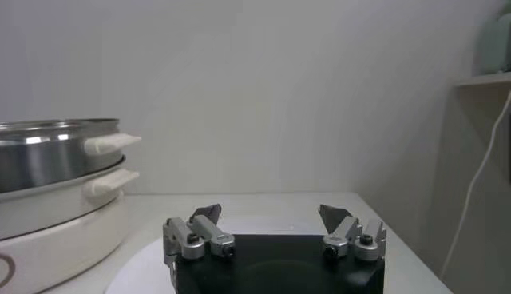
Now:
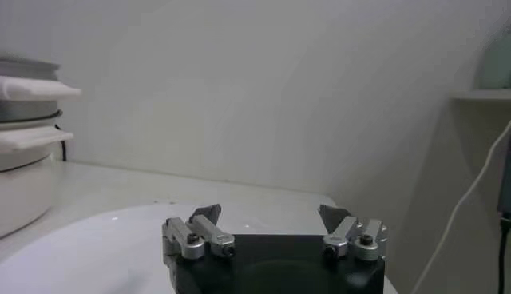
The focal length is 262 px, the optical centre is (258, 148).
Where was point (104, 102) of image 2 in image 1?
[147, 140]
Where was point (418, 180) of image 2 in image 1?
[437, 165]
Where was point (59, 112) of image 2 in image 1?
[123, 156]
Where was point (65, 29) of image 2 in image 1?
[109, 85]
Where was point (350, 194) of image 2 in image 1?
[374, 188]
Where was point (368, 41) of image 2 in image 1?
[367, 49]
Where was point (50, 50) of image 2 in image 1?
[99, 104]
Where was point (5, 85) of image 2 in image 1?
[97, 144]
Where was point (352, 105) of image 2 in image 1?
[363, 107]
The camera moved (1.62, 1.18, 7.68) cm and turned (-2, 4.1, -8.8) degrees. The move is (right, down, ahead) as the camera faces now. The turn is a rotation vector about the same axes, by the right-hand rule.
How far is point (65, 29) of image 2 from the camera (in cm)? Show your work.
Same point in image 1: (109, 85)
Lens distortion: small
Without the rotation = (109, 85) rotated by (2, -4.1, 8.8) degrees = (94, 47)
Parallax in x = 94 - 65 = 29 px
Pixels from centre = 94 - 258 = -164 px
Depth = (focal length · move right - pixels from centre · move ahead) / parallax = (262 · 1.62 - (-164) · 7.68) / 29 = (424.44 - (-1259.52)) / 29 = 1683.96 / 29 = 58.1 cm
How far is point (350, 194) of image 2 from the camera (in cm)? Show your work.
Same point in image 1: (374, 188)
Lens distortion: small
Without the rotation = (374, 188) rotated by (2, -4.1, 8.8) degrees = (345, 193)
Parallax in x = 345 - 350 = -5 px, too small to triangulate
Estimated depth ≈ 64.1 cm
